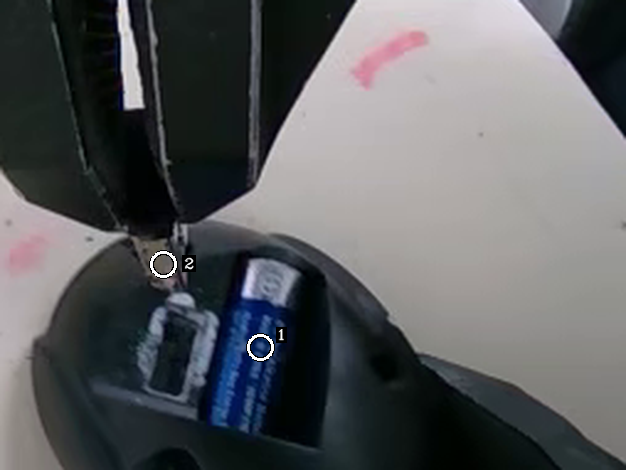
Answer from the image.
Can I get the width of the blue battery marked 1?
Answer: 11 mm
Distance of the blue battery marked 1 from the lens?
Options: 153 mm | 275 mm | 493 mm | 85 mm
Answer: 153 mm
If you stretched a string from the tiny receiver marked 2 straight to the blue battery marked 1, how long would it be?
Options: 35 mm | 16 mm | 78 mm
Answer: 35 mm
